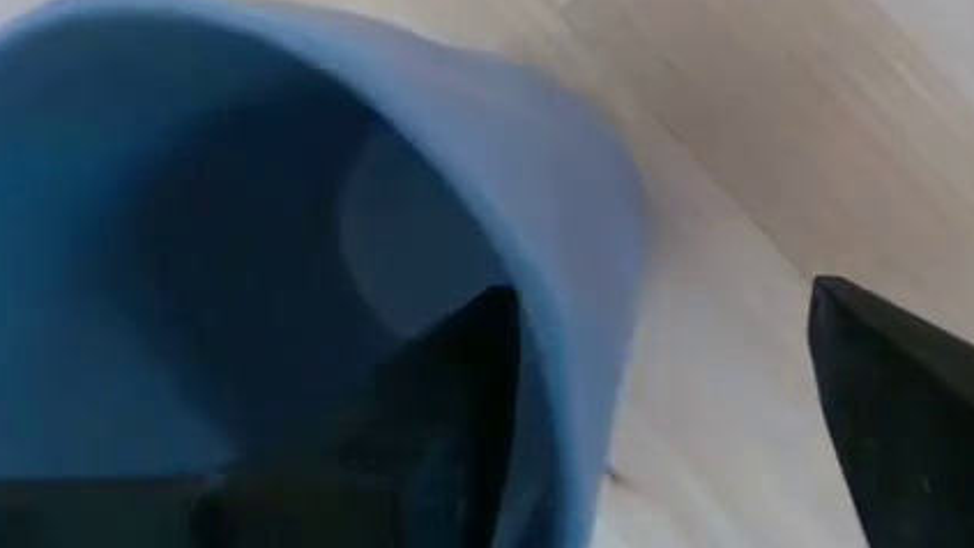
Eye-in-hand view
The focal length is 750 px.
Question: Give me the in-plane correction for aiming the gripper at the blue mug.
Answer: 8.9 cm left, 0.3 cm up

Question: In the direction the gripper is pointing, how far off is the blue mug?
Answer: 4.6 cm

